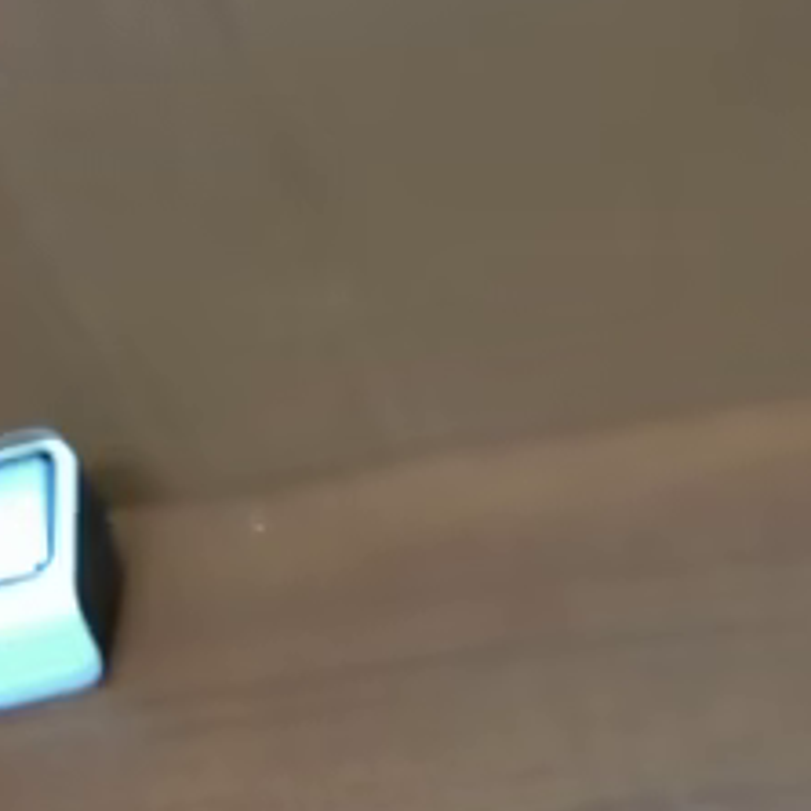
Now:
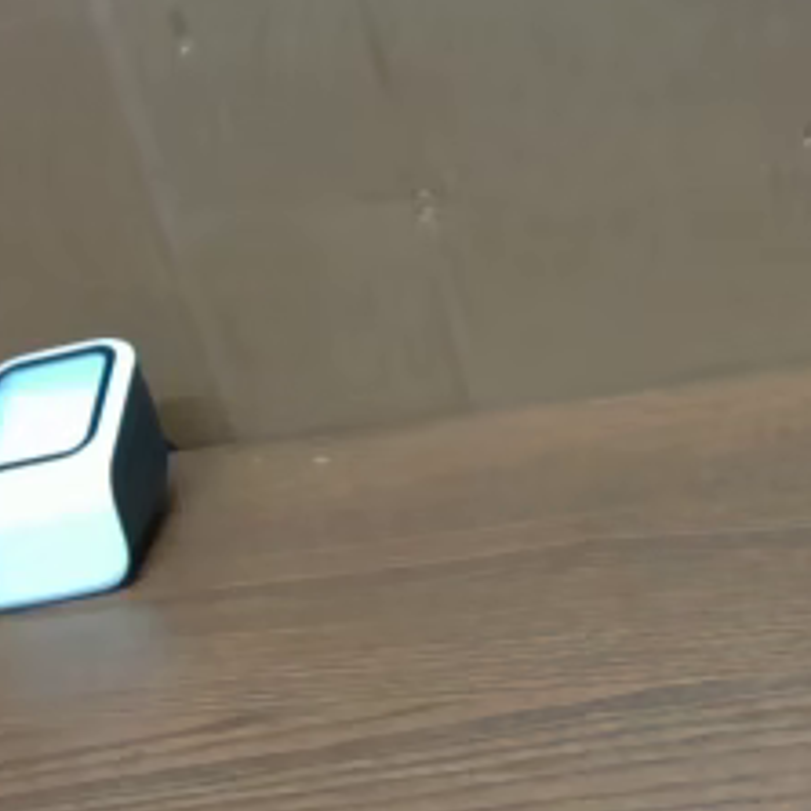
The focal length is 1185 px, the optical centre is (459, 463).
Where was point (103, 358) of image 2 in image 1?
[45, 465]
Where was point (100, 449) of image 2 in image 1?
[60, 568]
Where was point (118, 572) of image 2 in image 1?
[92, 674]
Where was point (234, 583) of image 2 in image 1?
[205, 680]
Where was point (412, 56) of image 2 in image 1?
[317, 167]
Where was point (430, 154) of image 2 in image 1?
[340, 251]
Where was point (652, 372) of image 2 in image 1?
[556, 424]
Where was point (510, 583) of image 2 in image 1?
[456, 682]
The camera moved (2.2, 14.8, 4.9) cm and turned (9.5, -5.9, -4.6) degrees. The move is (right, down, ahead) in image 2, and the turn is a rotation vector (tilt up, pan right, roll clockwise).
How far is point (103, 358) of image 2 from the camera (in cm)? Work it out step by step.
In image 1: (45, 465)
Lens distortion: small
With the camera's turn undone = (45, 465) rotated by (-9.5, 5.9, 4.6) degrees = (167, 632)
Parallax in y = 632 − 358 = 274 px
Pixels from centre = 632 − 463 = 169 px
Depth = (focal length × move down − pixels from centre × move ahead) / parallax = (1185 × 14.8 − 169 × 4.9) / 274 = (17538 − 828.1) / 274 = 16709.9 / 274 = 61.0 cm
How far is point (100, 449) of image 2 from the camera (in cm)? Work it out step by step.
In image 1: (60, 568)
Lens distortion: small
With the camera's turn undone = (60, 568) rotated by (-9.5, 5.9, 4.6) degrees = (168, 737)
Parallax in y = 737 − 449 = 288 px
Pixels from centre = 737 − 463 = 274 px
Depth = (focal length × move down − pixels from centre × move ahead) / parallax = (1185 × 14.8 − 274 × 4.9) / 288 = (17538 − 1342.6) / 288 = 16195.4 / 288 = 56.2 cm
